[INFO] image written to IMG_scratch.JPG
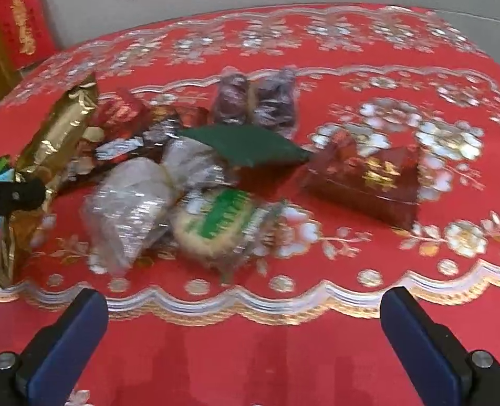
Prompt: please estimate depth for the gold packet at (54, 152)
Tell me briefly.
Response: The gold packet at (54, 152) sits about 20.2 cm away.

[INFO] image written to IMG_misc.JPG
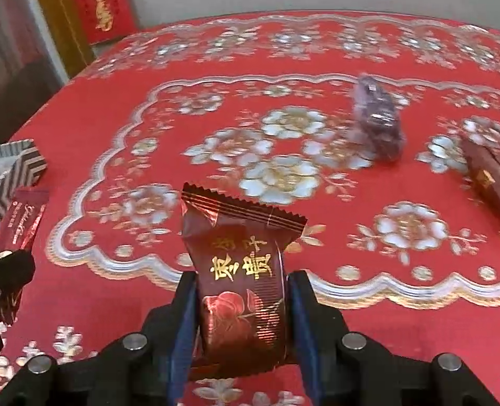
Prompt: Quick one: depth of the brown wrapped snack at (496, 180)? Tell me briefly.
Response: Approximately 18.4 cm.

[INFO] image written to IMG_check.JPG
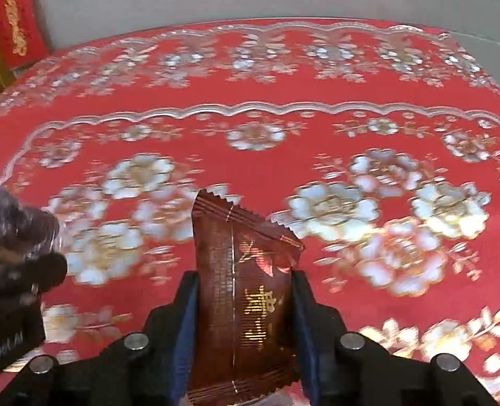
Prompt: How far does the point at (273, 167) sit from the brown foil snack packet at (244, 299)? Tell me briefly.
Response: About 16.6 cm apart.

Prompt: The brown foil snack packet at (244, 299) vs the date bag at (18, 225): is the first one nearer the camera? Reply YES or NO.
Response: YES

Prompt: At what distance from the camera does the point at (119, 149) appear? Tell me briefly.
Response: Roughly 28.6 cm from the viewpoint.

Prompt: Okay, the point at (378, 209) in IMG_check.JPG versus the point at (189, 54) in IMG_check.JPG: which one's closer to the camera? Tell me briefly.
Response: The nearer one is the point at (378, 209) in IMG_check.JPG.

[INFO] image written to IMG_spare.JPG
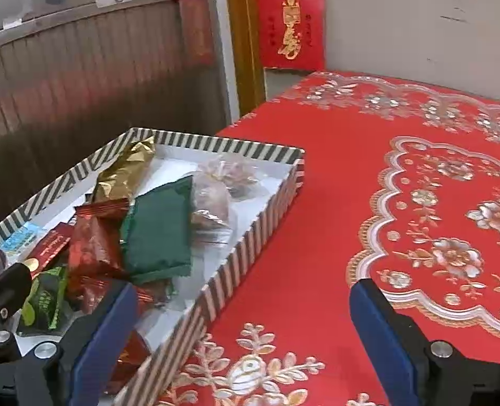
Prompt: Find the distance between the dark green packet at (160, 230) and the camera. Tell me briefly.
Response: 21.8 cm, roughly.

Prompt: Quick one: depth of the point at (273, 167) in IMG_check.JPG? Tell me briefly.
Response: Roughly 25.2 cm from the viewpoint.

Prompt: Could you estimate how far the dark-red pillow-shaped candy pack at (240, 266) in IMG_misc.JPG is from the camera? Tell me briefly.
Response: Approximately 10.9 cm.

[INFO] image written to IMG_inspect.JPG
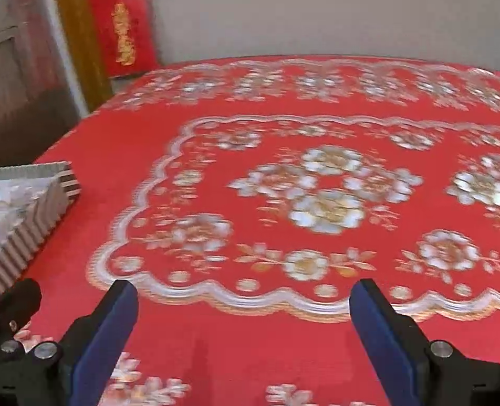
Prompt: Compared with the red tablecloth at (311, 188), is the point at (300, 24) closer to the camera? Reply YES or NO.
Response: NO

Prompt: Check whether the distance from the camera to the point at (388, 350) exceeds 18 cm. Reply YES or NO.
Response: NO

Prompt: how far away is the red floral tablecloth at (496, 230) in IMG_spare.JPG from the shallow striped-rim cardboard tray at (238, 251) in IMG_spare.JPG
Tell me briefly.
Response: Somewhere around 23.8 cm.

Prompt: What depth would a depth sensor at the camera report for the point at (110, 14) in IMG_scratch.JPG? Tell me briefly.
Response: Depth: 55.6 cm.

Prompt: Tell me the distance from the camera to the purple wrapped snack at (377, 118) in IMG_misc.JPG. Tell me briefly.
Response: Around 22.4 cm.

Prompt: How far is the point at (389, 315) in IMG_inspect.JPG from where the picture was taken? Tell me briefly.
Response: It's about 8.8 cm away.

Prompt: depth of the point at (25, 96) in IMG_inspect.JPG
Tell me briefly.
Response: It's roughly 56.0 cm from the lens.

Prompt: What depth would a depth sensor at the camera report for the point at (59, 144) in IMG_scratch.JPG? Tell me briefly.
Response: 20.4 cm from the camera.

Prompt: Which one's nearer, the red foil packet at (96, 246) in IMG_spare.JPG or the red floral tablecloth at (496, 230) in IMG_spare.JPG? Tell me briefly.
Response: Should be the red foil packet.

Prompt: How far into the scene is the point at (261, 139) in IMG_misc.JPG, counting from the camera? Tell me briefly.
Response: Its depth is about 28.5 cm.

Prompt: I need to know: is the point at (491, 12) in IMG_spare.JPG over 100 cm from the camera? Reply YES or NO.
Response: NO

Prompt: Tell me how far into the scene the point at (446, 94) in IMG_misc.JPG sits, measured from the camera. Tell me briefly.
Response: Estimated at 30.3 cm.

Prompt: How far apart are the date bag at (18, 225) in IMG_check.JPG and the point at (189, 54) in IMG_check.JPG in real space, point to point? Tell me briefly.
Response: They're about 36.0 cm apart.

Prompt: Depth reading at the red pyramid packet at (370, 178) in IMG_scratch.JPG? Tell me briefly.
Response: It's about 17.8 cm away.

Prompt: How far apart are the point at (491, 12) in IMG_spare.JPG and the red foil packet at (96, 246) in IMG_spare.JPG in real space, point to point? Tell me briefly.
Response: It comes to 76.2 cm.

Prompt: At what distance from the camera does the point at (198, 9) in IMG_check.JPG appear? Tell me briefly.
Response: It's roughly 51.4 cm from the lens.

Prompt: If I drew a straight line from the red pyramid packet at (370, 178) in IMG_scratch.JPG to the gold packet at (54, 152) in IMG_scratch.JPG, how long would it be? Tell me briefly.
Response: It's about 21.3 cm.

